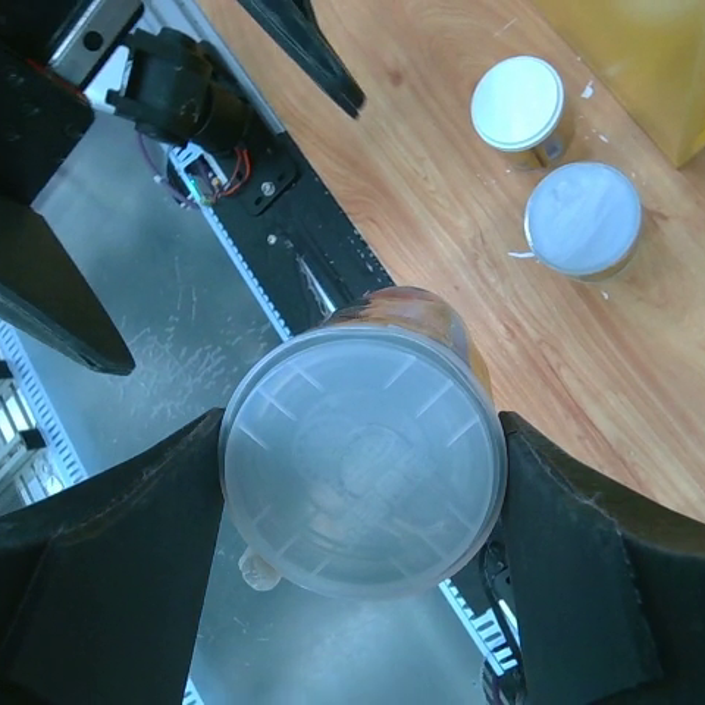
Side to side, the width of the white-lidded can near [520, 118] is about 2.5 inches.
Seen from the camera, the white-lidded can near [520, 118] lies at a depth of 16.1 inches.
